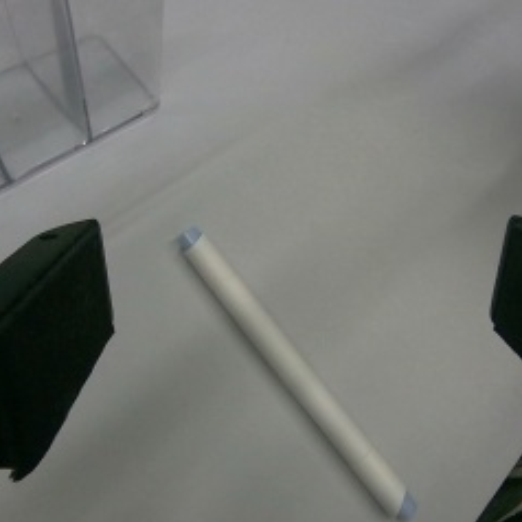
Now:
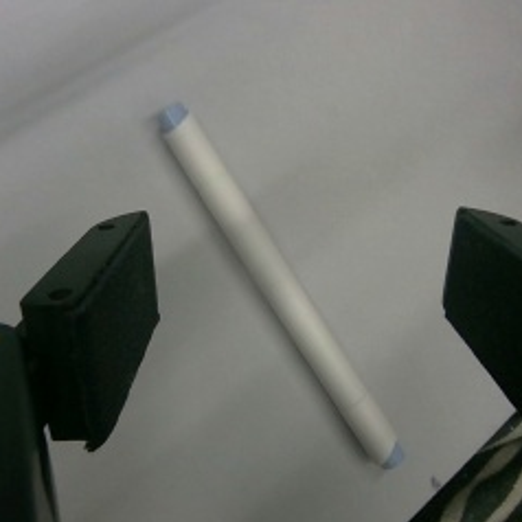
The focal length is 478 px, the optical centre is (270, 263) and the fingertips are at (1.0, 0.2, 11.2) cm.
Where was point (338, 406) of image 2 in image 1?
[348, 462]
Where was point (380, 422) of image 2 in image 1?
[388, 474]
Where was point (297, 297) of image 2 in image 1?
[299, 366]
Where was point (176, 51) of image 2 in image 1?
[191, 191]
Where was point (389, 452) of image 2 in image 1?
[400, 504]
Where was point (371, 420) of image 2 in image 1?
[379, 472]
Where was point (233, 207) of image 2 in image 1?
[240, 299]
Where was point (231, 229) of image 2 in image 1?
[241, 318]
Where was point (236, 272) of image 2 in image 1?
[247, 354]
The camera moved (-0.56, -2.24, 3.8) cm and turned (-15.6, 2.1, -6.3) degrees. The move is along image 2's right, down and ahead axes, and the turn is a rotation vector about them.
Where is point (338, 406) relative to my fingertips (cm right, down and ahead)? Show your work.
In image 1: (348, 462)
Lens distortion: small
Corrected for the turn = (348, 462) rotated by (15.6, -2.1, 6.3) degrees = (311, 327)
Disparity in y = 327 - 406 = -79 px
Pixels from centre = 327 - 263 = 64 px
Depth = (focal length * move down - pixels from centre * move ahead) / disparity = (478 * (-2.24) - 64 * 3.8) / (-79) = (-1070.72 - 243.2) / (-79) = -1313.92 / (-79) = 16.6 cm
Right of the camera = (x - centre x) * depth / focal length = (338 - 270) * 16.6 / 478 = 2.4 cm
Down from the camera = (y - centre y) * depth / focal length = (406 - 263) * 16.6 / 478 = 5.0 cm
From the fingertips = (right, down, depth) - fingertips = (2.4, 5.0, 16.6) - (1.0, 0.2, 11.2) = (1.4, 4.8, 5.4) cm
Between the fingers? no
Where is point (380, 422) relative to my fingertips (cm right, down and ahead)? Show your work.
In image 1: (388, 474)
Lens distortion: small
Corrected for the turn = (388, 474) rotated by (15.6, -2.1, 6.3) degrees = (346, 341)
Disparity in y = 341 - 422 = -81 px
Pixels from centre = 341 - 263 = 78 px
Depth = (focal length * move down - pixels from centre * move ahead) / disparity = (478 * (-2.24) - 78 * 3.8) / (-81) = (-1070.72 - 296.4) / (-81) = -1367.12 / (-81) = 16.9 cm
Right of the camera = (x - centre x) * depth / focal length = (380 - 270) * 16.9 / 478 = 3.9 cm
Down from the camera = (y - centre y) * depth / focal length = (422 - 263) * 16.9 / 478 = 5.6 cm
From the fingertips = (right, down, depth) - fingertips = (3.9, 5.6, 16.9) - (1.0, 0.2, 11.2) = (2.9, 5.4, 5.7) cm
Between the fingers? no
